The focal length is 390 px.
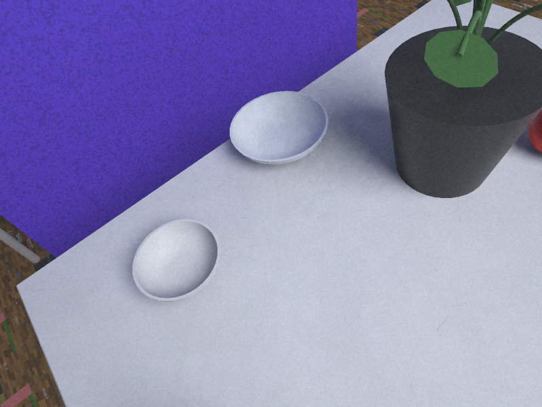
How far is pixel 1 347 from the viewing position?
121.7 centimetres

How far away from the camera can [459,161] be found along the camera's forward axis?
14.82 inches

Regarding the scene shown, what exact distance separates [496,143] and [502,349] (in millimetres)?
182

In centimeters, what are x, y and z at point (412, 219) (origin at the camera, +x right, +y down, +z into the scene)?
(15.7, 1.8, 43.6)

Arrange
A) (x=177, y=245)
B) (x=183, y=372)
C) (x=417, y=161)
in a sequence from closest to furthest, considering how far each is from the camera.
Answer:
(x=183, y=372)
(x=417, y=161)
(x=177, y=245)

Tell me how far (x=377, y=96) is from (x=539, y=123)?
203 mm

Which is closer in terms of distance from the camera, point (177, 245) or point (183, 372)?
point (183, 372)

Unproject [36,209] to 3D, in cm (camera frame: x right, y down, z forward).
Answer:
(-40.3, 1.0, 67.7)

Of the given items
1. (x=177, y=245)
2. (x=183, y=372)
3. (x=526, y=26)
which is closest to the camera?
(x=183, y=372)

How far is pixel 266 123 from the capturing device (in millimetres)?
555

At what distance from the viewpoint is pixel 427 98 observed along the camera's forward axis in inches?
13.98

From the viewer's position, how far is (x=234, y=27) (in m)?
0.718

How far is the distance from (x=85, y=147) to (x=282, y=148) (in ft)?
1.188

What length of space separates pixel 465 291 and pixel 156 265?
326mm

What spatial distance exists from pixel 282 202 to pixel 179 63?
36.7 centimetres

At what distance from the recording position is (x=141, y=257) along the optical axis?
17.15 inches

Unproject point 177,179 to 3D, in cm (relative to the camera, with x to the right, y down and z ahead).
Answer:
(-12.5, -3.2, 52.9)

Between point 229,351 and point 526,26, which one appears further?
point 526,26

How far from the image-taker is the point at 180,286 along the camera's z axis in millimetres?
430

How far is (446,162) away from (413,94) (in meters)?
0.075

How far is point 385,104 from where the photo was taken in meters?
0.546

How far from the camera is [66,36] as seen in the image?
0.553 meters

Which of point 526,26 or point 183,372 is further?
point 526,26
